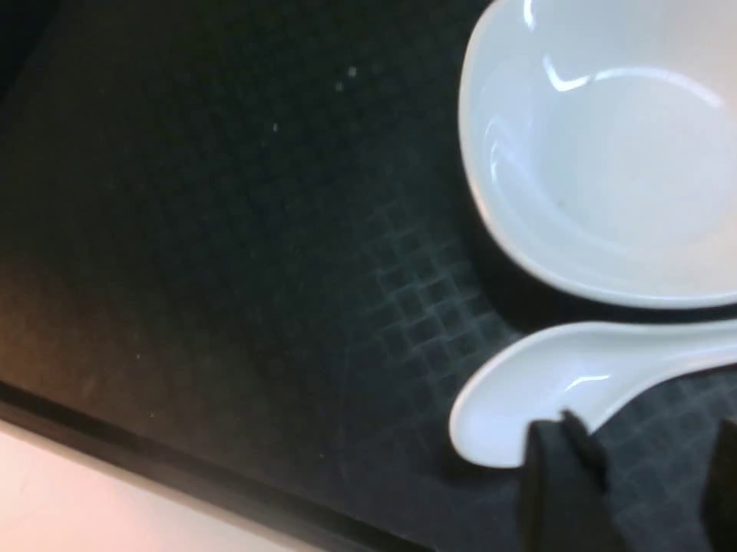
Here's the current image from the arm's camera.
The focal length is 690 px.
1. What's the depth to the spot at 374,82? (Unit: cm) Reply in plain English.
Along the camera's viewing axis, the spot at 374,82 is 29.5 cm out.
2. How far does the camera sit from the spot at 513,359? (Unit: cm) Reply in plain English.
The z-distance from the camera to the spot at 513,359 is 23.7 cm.
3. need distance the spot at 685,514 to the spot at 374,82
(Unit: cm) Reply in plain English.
distance from the spot at 685,514 to the spot at 374,82 is roughly 20.1 cm
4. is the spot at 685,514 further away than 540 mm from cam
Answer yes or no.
No
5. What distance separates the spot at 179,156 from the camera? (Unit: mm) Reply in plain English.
Relative to the camera, the spot at 179,156 sits at a depth of 294 mm.
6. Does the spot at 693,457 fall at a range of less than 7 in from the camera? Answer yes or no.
No
